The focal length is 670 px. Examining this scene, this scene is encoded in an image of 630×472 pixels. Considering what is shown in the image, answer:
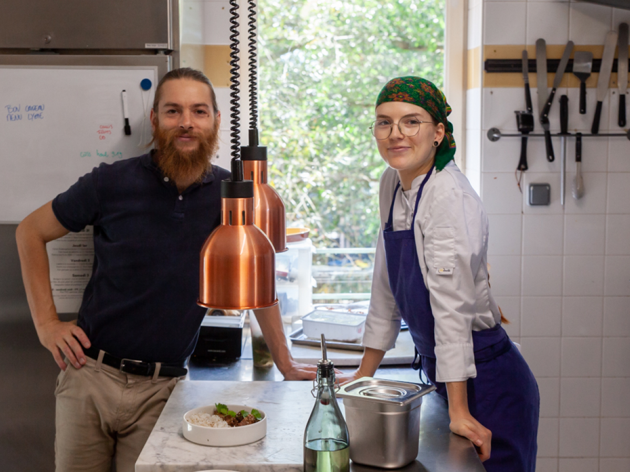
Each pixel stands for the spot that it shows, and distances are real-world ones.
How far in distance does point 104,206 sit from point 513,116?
1662mm

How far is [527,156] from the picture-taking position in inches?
107

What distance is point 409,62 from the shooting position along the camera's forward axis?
2949mm

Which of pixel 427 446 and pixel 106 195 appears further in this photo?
pixel 106 195

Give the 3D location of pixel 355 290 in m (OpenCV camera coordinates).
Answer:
(0.19, 0.25, 3.09)

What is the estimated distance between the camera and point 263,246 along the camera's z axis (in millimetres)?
993

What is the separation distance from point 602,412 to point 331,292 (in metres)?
1.26

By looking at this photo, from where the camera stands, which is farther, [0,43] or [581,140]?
[581,140]

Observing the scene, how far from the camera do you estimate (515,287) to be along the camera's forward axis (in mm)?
2770

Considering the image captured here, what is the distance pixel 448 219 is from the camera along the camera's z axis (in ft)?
5.28

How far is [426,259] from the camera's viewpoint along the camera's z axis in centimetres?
162

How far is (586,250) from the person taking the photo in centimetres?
276

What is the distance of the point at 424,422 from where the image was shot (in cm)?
156

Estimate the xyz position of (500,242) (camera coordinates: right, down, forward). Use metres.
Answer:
(0.76, 0.03, 2.75)

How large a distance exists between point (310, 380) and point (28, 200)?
1036 mm

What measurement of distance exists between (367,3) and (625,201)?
4.50ft

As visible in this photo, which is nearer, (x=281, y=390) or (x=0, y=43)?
(x=281, y=390)

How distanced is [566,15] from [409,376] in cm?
160

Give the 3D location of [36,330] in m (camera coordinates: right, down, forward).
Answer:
(-0.87, 0.30, 2.06)

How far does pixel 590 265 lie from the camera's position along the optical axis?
2767 millimetres

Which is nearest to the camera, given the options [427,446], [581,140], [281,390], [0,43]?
[427,446]

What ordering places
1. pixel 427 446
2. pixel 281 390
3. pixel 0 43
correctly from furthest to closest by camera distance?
pixel 0 43
pixel 281 390
pixel 427 446

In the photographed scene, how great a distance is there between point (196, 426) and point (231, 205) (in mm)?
597
